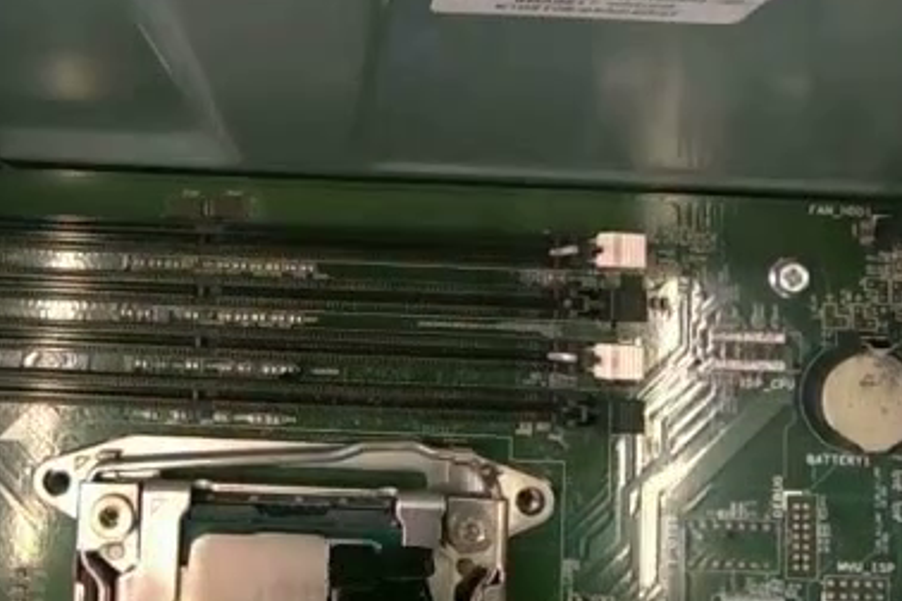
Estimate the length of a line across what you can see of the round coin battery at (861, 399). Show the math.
Physical size ≈ 2.1 cm
Endpoints: (849, 448), (875, 344)
Apparent size = √((875 - 849)² + (448 - 344)²) = 107 px
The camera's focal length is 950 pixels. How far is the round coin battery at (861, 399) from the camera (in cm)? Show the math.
Depth = focal length × physical size / apparent size = 950 × 2.1 / 107 = 18.6 cm
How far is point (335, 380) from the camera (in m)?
0.189
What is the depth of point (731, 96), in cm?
12.2
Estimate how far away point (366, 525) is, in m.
0.181
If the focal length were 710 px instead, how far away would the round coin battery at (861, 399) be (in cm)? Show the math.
Depth = focal length × physical size / apparent size = 710 × 2.1 / 107 = 13.9 cm
